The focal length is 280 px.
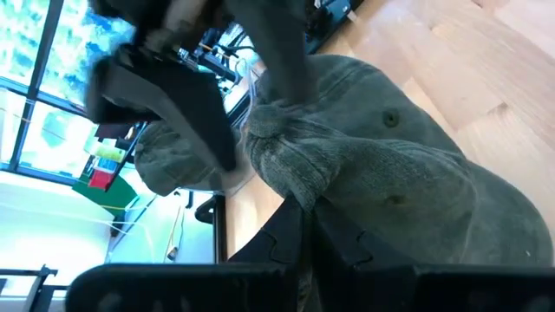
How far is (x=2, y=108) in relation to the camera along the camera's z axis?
332.4cm

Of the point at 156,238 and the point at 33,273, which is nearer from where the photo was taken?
the point at 33,273

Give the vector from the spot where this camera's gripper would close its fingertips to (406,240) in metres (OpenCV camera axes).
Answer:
(0.042, 0.015, 0.006)

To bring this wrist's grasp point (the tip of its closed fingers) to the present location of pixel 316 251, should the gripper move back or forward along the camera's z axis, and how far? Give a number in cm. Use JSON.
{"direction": "back", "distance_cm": 2.2}

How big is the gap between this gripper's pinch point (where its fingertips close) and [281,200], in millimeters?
365

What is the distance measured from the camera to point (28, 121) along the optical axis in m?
3.47

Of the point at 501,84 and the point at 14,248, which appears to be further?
the point at 14,248

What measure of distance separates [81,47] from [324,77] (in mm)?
3717

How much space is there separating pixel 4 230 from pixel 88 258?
1.02 meters

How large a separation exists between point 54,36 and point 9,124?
1.49 m

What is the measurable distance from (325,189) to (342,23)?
0.47 m

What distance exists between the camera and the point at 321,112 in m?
0.12

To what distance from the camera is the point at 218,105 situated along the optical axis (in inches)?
6.03

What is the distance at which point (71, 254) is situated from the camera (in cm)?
384.5

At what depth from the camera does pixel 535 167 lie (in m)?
0.23

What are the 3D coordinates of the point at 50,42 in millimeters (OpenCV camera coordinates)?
(-2369, -1195, 2870)

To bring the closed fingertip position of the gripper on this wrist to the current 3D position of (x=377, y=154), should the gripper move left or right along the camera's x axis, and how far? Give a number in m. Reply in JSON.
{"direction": "right", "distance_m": 0.028}

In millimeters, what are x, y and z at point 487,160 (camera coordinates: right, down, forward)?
(193, 2, 259)

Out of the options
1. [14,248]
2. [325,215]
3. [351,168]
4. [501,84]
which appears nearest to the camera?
[325,215]

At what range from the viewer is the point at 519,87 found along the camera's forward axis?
0.846 ft

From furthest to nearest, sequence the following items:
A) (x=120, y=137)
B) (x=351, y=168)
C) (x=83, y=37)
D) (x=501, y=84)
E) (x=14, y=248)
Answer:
(x=14, y=248), (x=83, y=37), (x=120, y=137), (x=501, y=84), (x=351, y=168)

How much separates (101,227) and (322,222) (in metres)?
5.13

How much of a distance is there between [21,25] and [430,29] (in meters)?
3.80

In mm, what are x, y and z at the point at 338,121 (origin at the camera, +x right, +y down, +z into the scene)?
(26, -16, 123)

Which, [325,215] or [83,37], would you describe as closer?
[325,215]

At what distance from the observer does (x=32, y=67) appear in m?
3.03

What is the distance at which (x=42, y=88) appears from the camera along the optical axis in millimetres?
3225
